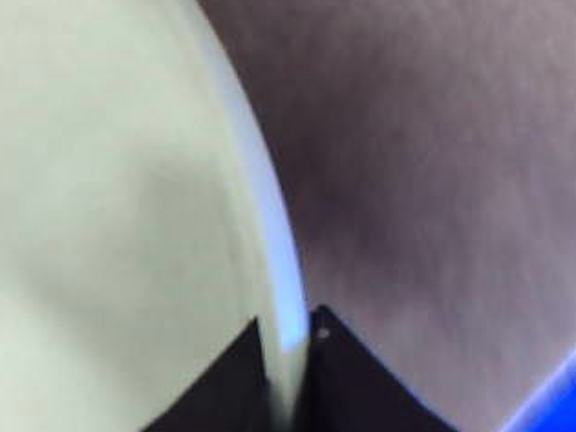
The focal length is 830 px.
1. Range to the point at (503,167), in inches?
Its depth is about 8.0 inches.
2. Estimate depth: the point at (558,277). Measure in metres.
Approximately 0.199 metres.
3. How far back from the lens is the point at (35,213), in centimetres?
Looks like 18.7 centimetres.
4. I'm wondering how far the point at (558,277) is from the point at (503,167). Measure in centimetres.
Somewhere around 2.9 centimetres.
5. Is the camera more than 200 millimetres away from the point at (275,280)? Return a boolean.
false
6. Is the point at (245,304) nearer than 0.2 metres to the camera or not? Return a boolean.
true
